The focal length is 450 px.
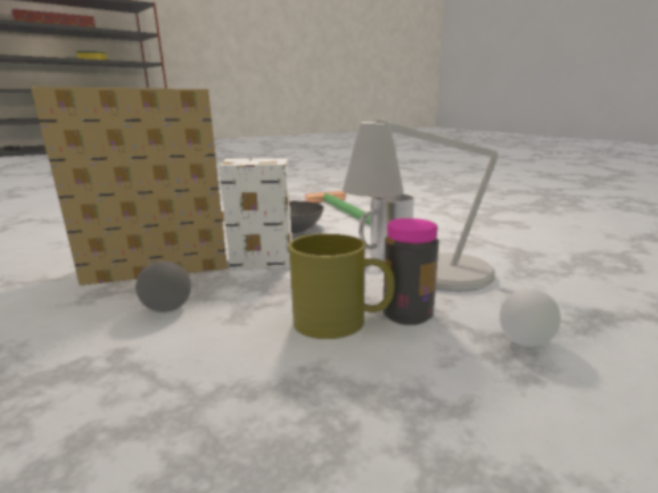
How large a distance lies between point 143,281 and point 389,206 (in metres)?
0.38

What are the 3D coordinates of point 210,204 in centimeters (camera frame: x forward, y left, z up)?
(71.2, 18.2, 6.4)

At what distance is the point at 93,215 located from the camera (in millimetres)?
672

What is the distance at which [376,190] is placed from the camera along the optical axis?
581 mm

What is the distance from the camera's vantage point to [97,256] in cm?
69.0

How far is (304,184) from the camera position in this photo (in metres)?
1.46

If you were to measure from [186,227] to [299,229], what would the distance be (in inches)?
10.42

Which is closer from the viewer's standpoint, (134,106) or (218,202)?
(134,106)

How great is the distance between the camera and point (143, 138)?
2.166 ft

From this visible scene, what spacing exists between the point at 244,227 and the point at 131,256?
6.77 inches

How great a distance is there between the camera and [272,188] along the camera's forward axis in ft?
2.32

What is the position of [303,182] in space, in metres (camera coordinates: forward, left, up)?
(1.502, 0.083, 0.211)

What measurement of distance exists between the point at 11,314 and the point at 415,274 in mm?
522

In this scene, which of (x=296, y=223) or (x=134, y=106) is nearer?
(x=134, y=106)

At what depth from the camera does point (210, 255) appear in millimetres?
735

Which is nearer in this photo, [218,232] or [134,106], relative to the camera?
[134,106]

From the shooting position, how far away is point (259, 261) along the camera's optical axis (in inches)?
29.25
